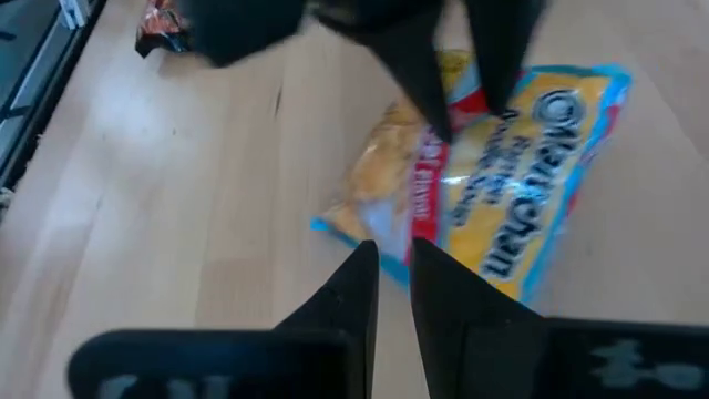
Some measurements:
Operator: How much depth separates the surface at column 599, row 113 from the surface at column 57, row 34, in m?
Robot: 0.237 m
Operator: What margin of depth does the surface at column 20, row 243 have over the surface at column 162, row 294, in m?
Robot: 0.048 m
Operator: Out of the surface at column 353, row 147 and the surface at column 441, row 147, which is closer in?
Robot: the surface at column 441, row 147
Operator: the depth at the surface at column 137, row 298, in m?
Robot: 0.212 m
